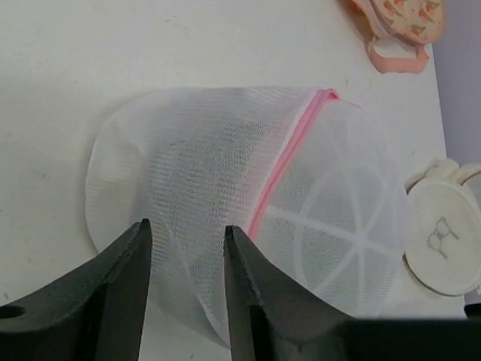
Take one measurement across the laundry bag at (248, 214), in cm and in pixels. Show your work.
True span ≈ 21.1 cm
Opposite edges: (86, 218), (408, 211)
Span in the image = sqrt((408 - 86)^2 + (218 - 211)^2) = 322 px
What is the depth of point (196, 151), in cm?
22.1
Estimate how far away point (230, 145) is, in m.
0.210
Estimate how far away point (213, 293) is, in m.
0.212
